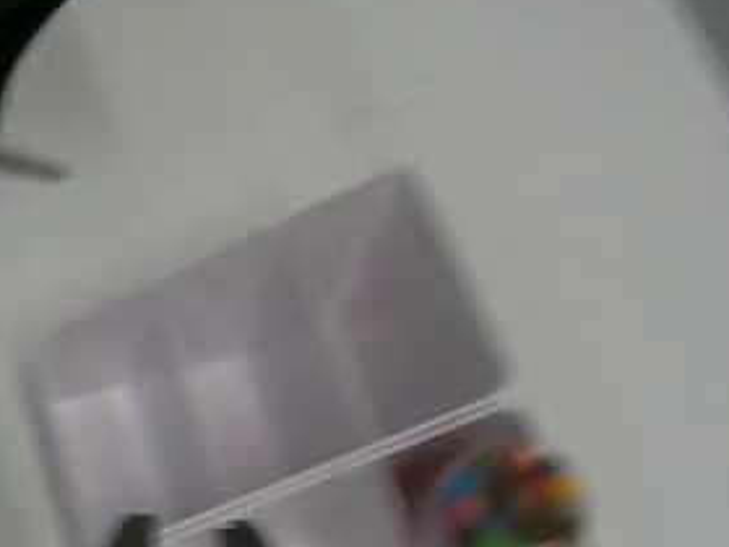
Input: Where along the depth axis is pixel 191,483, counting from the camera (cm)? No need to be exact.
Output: I'd estimate 44 cm.
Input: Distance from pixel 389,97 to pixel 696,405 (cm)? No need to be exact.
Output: ~22 cm
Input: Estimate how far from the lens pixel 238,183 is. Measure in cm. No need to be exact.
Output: The depth is 53 cm.
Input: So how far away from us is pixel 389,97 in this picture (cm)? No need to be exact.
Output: Pixel 389,97 sits about 58 cm away.
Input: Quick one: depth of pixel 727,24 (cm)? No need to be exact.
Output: Roughly 68 cm.
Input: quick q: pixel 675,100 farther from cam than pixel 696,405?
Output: yep
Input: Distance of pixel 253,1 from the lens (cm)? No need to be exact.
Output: Depth: 59 cm.
